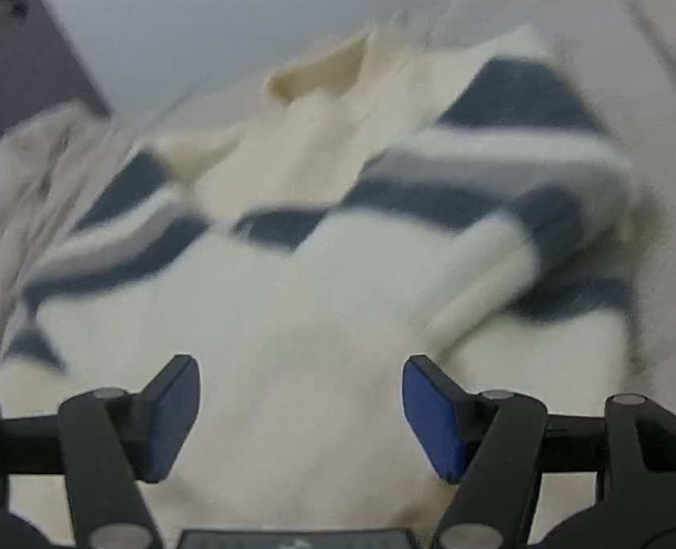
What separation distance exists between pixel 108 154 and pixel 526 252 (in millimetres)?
845

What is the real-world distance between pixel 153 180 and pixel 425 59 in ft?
0.91

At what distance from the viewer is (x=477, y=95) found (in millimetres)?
382

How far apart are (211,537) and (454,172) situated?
28.0 centimetres

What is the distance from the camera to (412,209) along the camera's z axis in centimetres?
30.6

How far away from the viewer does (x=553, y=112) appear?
327mm

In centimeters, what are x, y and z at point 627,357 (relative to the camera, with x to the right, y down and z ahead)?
(12.1, 3.6, 23.1)

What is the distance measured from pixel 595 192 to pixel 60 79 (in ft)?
5.51

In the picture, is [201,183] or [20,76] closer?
[201,183]

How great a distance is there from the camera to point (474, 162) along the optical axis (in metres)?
0.31

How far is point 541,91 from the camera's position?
0.35m

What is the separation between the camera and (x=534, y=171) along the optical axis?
0.930 ft

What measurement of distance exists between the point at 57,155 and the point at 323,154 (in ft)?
2.45

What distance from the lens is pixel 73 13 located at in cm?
140.4

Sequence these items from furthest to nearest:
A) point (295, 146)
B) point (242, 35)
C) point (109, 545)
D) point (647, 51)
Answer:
1. point (242, 35)
2. point (295, 146)
3. point (647, 51)
4. point (109, 545)

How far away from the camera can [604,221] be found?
26.3 cm

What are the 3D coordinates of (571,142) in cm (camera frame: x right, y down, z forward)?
(12.3, -6.8, 29.5)

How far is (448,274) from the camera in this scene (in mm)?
262

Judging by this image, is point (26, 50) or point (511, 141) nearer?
point (511, 141)

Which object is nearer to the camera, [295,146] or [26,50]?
[295,146]

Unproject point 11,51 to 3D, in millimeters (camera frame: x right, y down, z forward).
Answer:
(-981, -664, 1542)

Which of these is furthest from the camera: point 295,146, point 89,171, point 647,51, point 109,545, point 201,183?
point 89,171

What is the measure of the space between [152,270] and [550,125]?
0.31m
